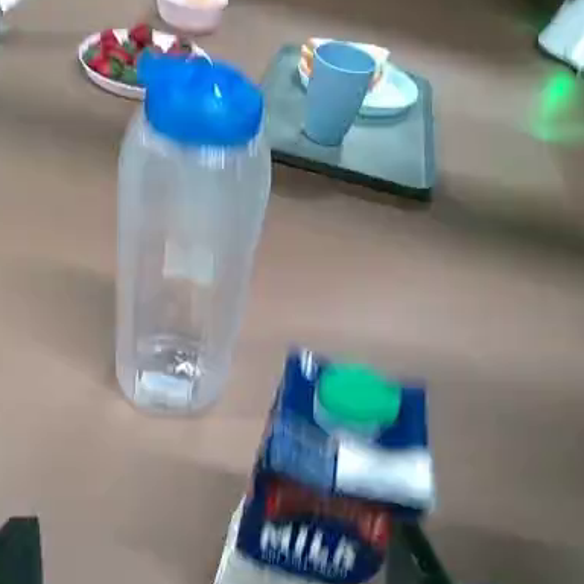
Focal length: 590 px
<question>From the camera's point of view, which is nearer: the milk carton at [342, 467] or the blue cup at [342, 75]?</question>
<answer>Looks like the milk carton.</answer>
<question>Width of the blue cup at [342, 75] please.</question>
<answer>My estimate is 6.9 cm.</answer>
